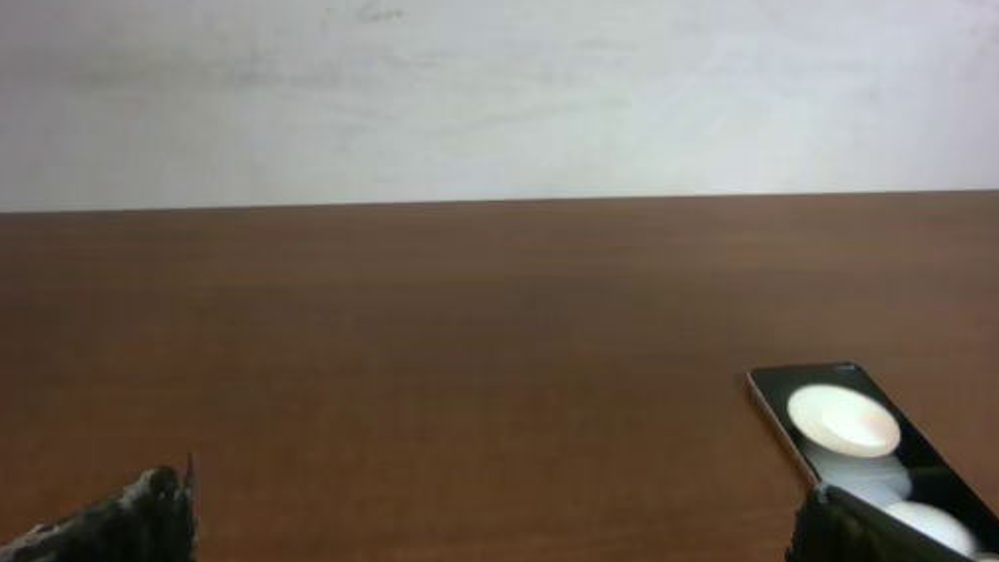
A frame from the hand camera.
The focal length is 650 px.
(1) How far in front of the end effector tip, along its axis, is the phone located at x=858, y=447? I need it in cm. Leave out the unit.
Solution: 19.6
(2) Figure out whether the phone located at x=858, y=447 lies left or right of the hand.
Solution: right
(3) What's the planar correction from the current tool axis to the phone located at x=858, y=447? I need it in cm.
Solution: right: 18.6, down: 15.2
